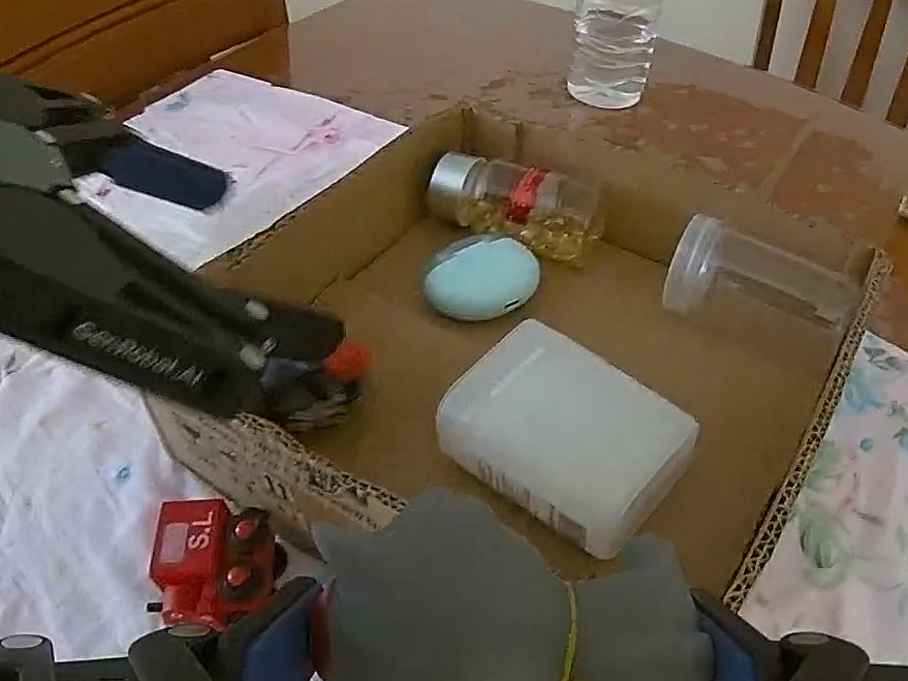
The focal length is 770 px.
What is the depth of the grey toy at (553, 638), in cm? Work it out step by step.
True size: about 6.1 cm
Edge pixels: (330, 625), (710, 648)
Apparent size = sqrt((710 - 330)^2 + (648 - 625)^2) = 381 px
Distance = focal length * true size / apparent size = 770 * 6.1 / 381 = 12.3 cm
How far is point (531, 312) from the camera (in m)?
0.386
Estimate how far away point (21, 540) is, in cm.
30.2
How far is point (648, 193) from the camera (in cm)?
38.9
